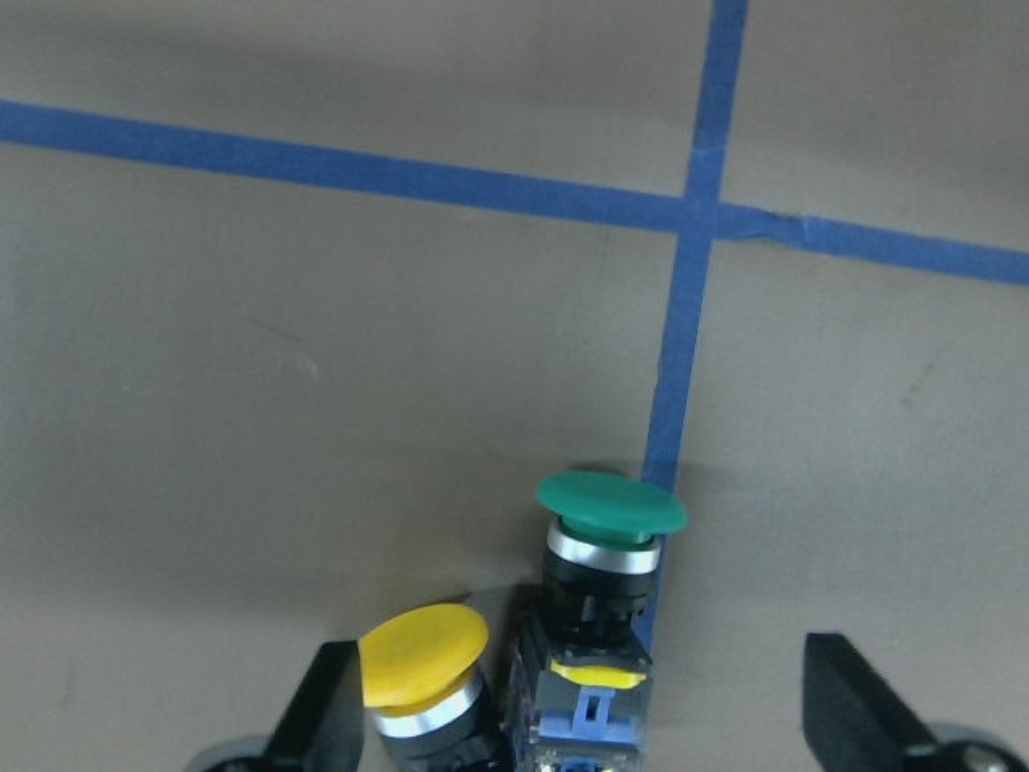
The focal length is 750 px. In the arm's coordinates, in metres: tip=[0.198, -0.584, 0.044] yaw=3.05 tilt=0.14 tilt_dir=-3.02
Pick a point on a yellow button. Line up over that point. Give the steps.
Yellow button: pixel (423, 650)
Going straight down, the gripper lands at: (558, 618)
Offset right in the image ~ -0.032 m
Offset up in the image ~ -0.008 m
Image right, in the arm's axes = (cos(yaw), sin(yaw)) = (cos(3.05), sin(3.05)) = (-0.996, 0.091)
Image up, in the arm's axes = (-sin(yaw), cos(yaw)) = (-0.091, -0.996)
Move = offset right * image right + offset up * image up = -0.032 * (-0.996, 0.091) + (-0.008) * (-0.091, -0.996) = (0.033, 0.005) m
Goal = tip + move = (0.198, -0.584) + (0.033, 0.005) = (0.231, -0.579) m
Distance to move = sqrt(0.033**2 + 0.005**2) = 0.033 m
Lined up already (within 0.02 m)? 0.033 >= 0.02, so no
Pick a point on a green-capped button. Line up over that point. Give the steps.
Green-capped button: pixel (608, 510)
Going straight down, the gripper lands at: (558, 618)
Offset right in the image ~ 0.013 m
Offset up in the image ~ 0.026 m
Image right, in the arm's axes = (cos(yaw), sin(yaw)) = (cos(3.05), sin(3.05)) = (-0.996, 0.091)
Image up, in the arm's axes = (-sin(yaw), cos(yaw)) = (-0.091, -0.996)
Move = offset right * image right + offset up * image up = 0.013 * (-0.996, 0.091) + 0.026 * (-0.091, -0.996) = (-0.015, -0.025) m
Goal = tip + move = (0.198, -0.584) + (-0.015, -0.025) = (0.183, -0.609) m
Distance to move = sqrt((-0.015)**2 + (-0.025)**2) = 0.029 m
Lined up already (within 0.02 m)? 0.029 >= 0.02, so no
